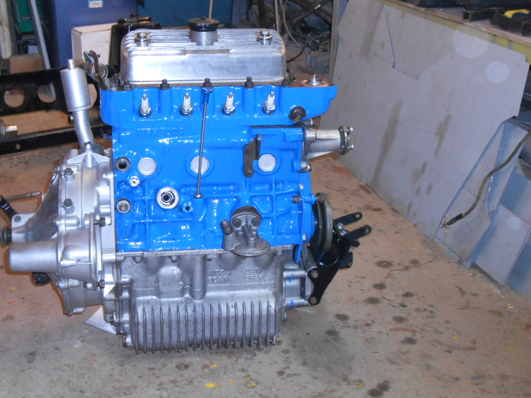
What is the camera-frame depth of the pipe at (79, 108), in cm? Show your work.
Opposite edges: (71, 59), (89, 148)
True span parallel to the image plane ≈ 17.0 cm
Span in the image = sqrt((89 - 71)^2 + (148 - 59)^2) = 91 px
Focal length ≈ 810 px
Distance = focal length * true span / span in the image = 810 * 17.0 / 91 = 151.3 cm
